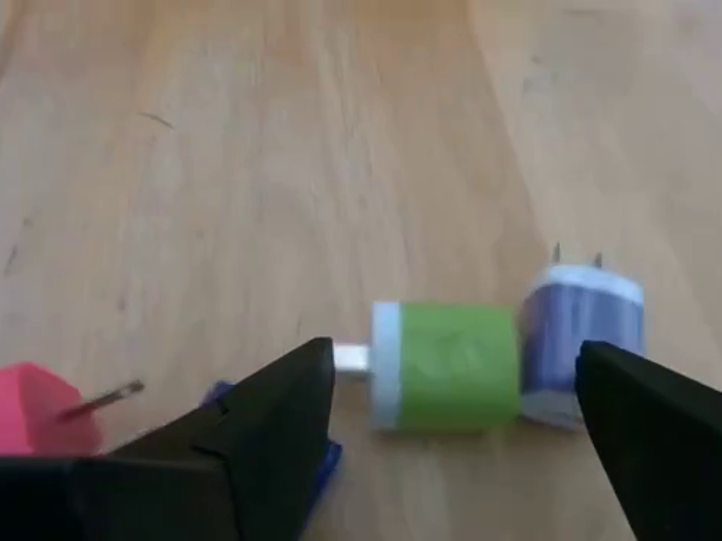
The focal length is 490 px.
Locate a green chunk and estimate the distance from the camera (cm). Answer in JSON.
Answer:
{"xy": [445, 368], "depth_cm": 10.6}

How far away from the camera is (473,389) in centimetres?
10.4

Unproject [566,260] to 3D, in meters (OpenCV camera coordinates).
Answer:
(0.068, -0.003, 0.156)

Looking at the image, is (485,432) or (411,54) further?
(411,54)

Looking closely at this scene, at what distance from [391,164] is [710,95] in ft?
0.499

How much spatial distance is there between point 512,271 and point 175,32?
16.7cm

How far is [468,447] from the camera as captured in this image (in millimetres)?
125

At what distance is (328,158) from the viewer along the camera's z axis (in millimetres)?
175

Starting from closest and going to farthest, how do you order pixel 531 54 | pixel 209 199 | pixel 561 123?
1. pixel 209 199
2. pixel 561 123
3. pixel 531 54

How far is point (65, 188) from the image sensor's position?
16.4 centimetres

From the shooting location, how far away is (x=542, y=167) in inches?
6.93

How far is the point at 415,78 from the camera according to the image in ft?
0.651

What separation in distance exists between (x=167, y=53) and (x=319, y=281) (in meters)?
0.120

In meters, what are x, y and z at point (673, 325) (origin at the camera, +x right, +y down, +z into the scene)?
(0.098, 0.017, 0.144)

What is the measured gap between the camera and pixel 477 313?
0.115 metres

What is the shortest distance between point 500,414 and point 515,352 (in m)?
0.014

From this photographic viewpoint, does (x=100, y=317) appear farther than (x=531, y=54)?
No

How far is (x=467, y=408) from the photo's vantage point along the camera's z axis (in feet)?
0.344

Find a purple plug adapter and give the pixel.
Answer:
[581,334]
